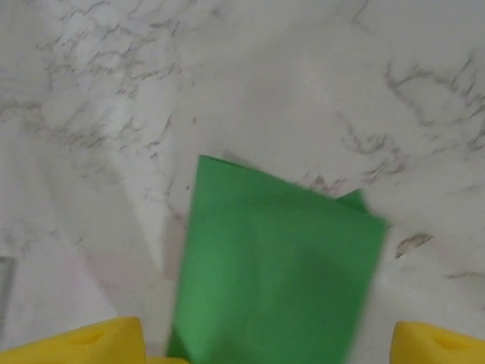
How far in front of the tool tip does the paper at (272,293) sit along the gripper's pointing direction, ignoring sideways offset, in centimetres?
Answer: approx. 8cm
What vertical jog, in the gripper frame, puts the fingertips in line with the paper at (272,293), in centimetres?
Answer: 5cm down
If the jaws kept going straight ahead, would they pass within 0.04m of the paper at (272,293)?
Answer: no
